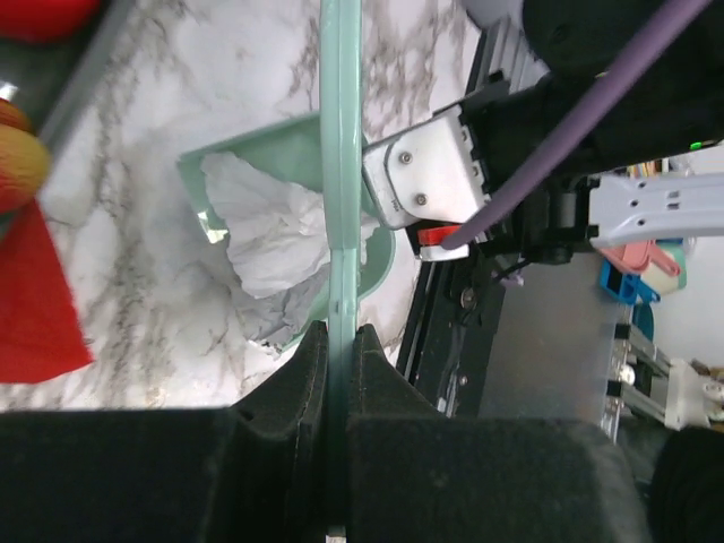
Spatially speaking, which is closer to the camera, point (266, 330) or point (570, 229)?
point (266, 330)

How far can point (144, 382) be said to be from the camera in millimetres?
300

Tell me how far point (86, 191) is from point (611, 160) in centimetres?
30.8

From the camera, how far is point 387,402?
0.08 m

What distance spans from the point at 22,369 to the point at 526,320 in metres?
0.56

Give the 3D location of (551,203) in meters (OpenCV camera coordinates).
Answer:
(0.190, -0.075, 0.450)

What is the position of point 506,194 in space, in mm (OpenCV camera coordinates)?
(46, -27, 144)

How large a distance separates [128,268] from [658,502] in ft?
3.36

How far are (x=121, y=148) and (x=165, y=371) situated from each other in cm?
15.4

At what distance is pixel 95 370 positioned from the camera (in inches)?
11.06

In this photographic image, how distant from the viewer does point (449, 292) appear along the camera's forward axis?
50.9 cm

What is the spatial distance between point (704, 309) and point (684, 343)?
0.15 metres

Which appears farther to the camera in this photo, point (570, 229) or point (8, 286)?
point (570, 229)

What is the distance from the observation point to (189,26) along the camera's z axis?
1.061 feet

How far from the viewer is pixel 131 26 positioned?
29.7 cm

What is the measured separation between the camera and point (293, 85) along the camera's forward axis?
382 millimetres

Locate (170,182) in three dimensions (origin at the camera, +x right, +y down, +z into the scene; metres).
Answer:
(-0.138, -0.067, 0.313)

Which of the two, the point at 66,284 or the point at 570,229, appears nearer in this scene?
the point at 66,284

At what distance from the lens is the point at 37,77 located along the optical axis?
0.838 feet

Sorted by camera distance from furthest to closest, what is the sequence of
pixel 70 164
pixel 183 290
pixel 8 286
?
pixel 183 290, pixel 70 164, pixel 8 286

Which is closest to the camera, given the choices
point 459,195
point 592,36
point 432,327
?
point 592,36

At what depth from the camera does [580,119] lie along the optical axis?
120 millimetres

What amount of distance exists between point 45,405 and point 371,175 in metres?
0.24
